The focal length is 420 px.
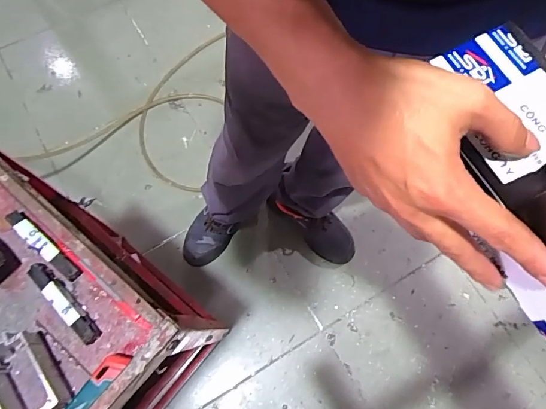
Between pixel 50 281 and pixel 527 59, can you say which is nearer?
pixel 527 59

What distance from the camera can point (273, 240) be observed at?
3.697 feet

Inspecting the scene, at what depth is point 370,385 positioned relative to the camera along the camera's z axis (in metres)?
1.00

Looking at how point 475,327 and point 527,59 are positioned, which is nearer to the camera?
point 527,59

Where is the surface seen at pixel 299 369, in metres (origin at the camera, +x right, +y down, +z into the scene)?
(0.064, 0.394, 1.009)

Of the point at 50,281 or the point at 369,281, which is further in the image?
the point at 369,281

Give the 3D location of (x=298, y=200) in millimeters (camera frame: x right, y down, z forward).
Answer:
(57, -10, 953)

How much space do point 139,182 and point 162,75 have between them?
1.154 feet

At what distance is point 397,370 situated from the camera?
101.7 cm

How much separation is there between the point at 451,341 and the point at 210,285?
615 millimetres

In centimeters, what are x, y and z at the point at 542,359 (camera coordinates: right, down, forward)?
(65.7, 37.7, 102.9)

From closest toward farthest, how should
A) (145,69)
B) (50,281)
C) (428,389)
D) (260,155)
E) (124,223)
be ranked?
(50,281) → (260,155) → (428,389) → (124,223) → (145,69)

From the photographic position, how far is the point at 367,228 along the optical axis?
3.696 ft

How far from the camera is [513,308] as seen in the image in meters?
1.08

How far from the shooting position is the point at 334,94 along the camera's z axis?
0.764ft

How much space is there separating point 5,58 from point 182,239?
0.79 m

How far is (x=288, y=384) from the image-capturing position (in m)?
0.99

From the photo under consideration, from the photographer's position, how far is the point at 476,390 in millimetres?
1006

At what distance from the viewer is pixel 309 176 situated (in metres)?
0.88

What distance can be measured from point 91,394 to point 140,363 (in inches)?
2.71

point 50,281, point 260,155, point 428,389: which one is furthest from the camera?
point 428,389

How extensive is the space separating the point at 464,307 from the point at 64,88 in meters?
1.28

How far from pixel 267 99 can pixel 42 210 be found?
0.27 m
